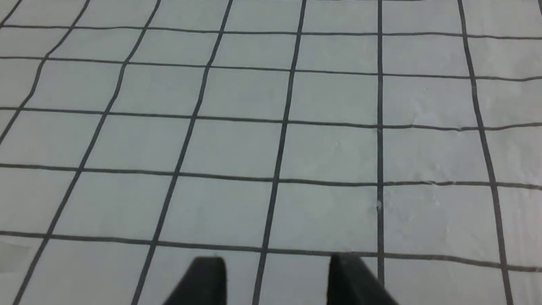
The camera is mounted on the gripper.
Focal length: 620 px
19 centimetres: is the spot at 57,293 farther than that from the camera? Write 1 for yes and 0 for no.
1
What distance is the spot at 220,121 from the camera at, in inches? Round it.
13 inches, roughly.
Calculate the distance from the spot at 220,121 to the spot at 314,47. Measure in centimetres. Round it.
Somewhere around 8 centimetres.
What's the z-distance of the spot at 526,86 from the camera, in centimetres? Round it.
Around 33 centimetres.
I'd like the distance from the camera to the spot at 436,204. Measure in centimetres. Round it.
It's about 28 centimetres away.
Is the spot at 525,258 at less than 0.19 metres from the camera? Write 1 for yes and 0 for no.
0
